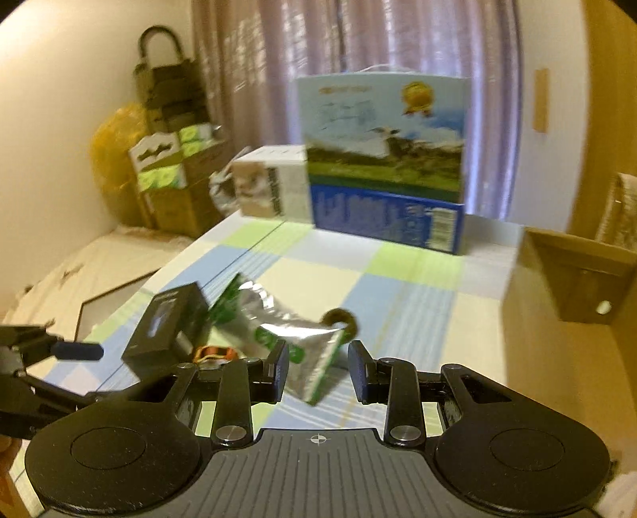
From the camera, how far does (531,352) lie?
21.0 cm

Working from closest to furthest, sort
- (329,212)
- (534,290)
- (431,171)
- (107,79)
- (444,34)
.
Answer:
(534,290) < (431,171) < (329,212) < (444,34) < (107,79)

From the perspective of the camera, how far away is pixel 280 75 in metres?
1.361

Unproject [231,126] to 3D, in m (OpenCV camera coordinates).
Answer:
(-0.546, -0.944, 1.677)

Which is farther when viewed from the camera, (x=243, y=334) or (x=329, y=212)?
(x=329, y=212)

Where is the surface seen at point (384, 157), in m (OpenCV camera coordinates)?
(0.106, -0.186, 0.439)

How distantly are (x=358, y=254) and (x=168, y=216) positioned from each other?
105.0cm

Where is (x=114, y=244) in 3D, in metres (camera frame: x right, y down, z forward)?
(-1.047, -0.162, 1.270)

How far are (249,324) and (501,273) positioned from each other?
388 mm

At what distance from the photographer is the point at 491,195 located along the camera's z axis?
48.35 inches

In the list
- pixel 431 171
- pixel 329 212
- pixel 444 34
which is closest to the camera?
pixel 431 171

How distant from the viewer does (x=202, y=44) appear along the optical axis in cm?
140.9

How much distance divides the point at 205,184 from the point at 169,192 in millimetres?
164

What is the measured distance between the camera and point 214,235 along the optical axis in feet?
1.951

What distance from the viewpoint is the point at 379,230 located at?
51.3 cm

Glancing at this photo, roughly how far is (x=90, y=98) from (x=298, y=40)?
1172mm

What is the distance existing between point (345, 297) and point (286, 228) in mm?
237

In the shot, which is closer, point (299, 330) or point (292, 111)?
point (299, 330)

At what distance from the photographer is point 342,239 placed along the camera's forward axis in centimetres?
53.9

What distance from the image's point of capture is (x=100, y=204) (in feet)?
4.369

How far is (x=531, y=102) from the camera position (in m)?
0.748

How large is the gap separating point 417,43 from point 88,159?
176.5 centimetres

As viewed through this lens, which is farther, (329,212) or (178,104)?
(178,104)
